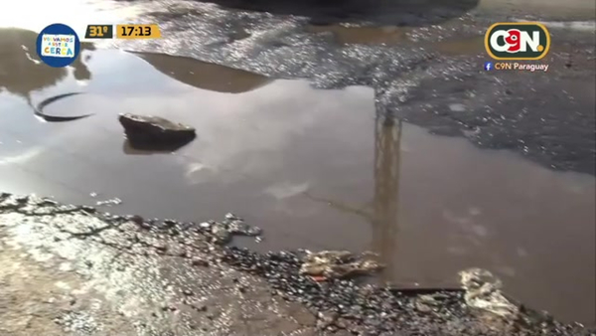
the debris in water seen at (338, 264) max extent (m): 0.20
the debris in water seen at (338, 264) depth from viewpoint (m): 2.19
